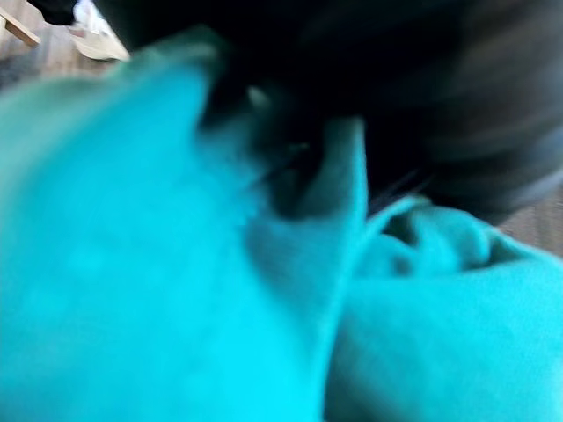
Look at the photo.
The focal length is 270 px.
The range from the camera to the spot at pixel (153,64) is 0.075 m.
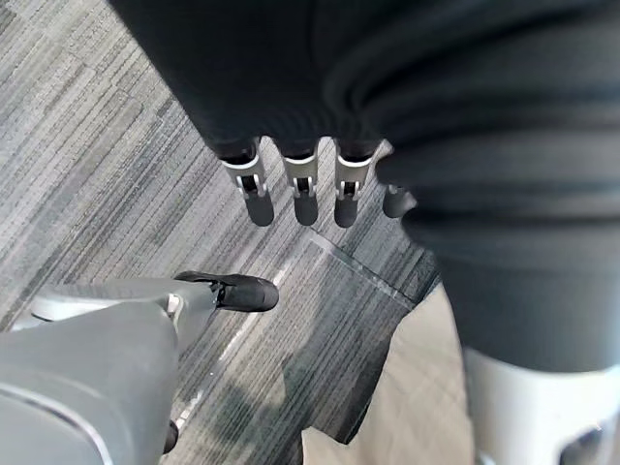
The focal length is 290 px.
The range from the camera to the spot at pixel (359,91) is 0.060 m.
